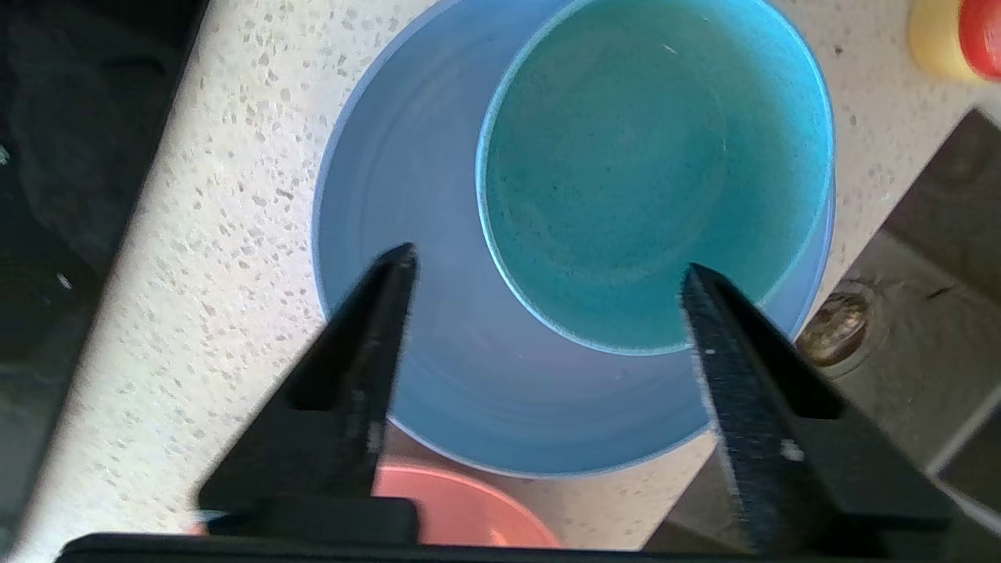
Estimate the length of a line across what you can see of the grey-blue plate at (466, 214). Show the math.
True size ≈ 17.4 cm
Edge pixels: (403, 29), (555, 476)
Size in the image = sqrt((555 - 403)^2 + (476 - 29)^2) = 472 px
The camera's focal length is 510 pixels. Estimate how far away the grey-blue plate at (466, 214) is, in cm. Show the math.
Depth = focal length * true size / size in the image = 510 * 17.4 / 472 = 18.8 cm
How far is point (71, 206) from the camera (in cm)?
17.0
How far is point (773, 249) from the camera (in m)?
0.176
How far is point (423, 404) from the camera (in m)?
0.197
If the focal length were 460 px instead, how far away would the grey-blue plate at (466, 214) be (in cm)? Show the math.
Depth = focal length * true size / size in the image = 460 * 17.4 / 472 = 17.0 cm
